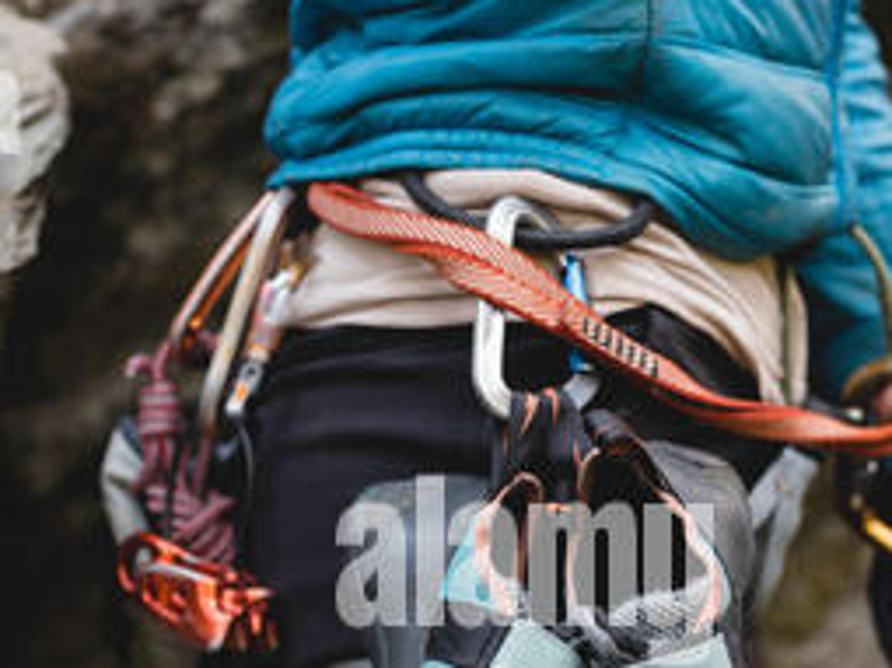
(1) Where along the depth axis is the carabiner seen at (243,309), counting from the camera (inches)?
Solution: The carabiner seen at (243,309) sits about 38.1 inches away.
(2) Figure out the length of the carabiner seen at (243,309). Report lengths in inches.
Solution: It's about 5.0 inches long.
